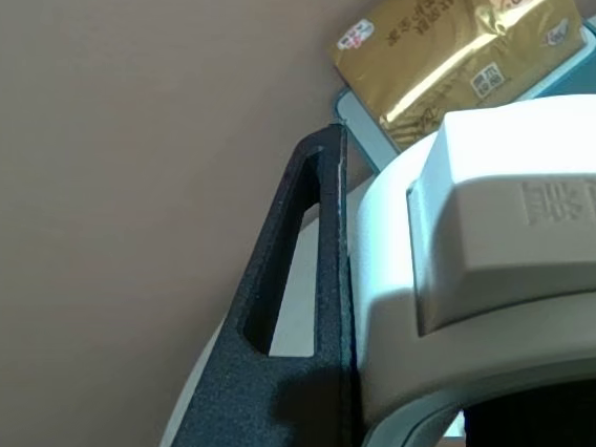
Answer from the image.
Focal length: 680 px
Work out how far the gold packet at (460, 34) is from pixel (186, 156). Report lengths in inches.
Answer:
8.6 inches
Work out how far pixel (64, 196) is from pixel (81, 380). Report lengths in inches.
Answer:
8.8 inches
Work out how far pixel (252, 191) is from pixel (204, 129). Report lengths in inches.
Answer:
3.3 inches
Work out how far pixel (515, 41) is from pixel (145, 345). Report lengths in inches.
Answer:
16.8 inches
